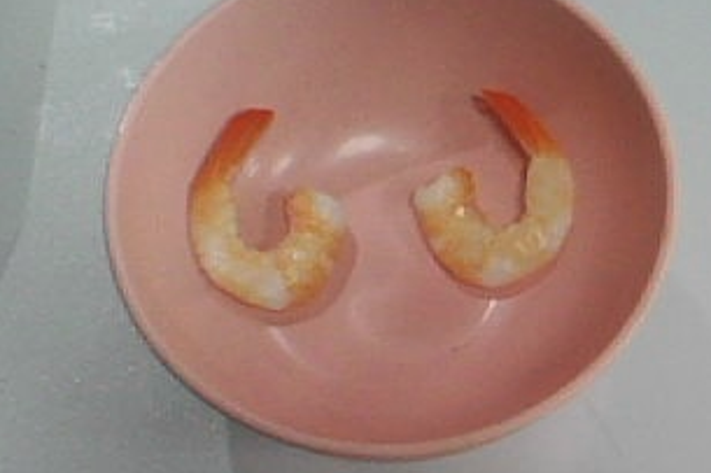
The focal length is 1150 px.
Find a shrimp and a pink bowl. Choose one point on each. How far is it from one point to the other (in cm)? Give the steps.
Shrimp: at (280, 278), depth ≈ 31.0 cm
Pink bowl: at (369, 47), depth ≈ 31.5 cm
Difference in the image plane ≈ 6.8 cm
Depth difference = 31.5 − 31.0 = 0.5 cm
Total distance = √(difference in the image plane² + depth difference²) = √(6.8² + 0.5²) = 6.8 cm
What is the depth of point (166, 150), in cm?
29.5
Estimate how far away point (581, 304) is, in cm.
29.5
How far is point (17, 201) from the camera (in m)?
0.341
